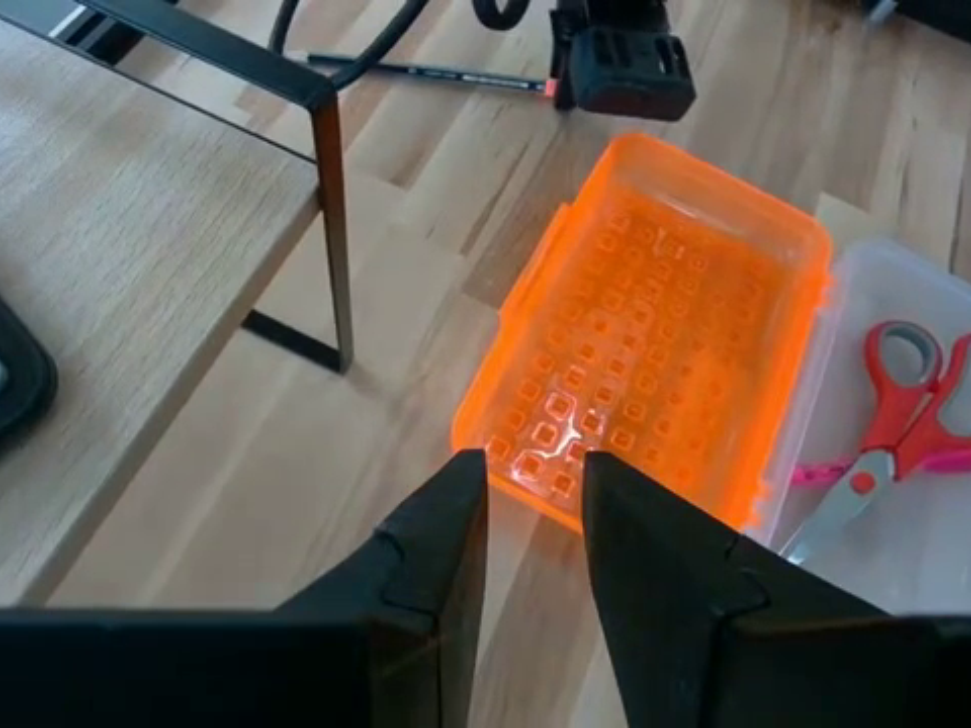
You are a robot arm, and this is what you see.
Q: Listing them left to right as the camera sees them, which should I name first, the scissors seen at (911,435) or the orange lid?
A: the orange lid
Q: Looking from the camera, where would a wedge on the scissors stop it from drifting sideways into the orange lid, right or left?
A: left
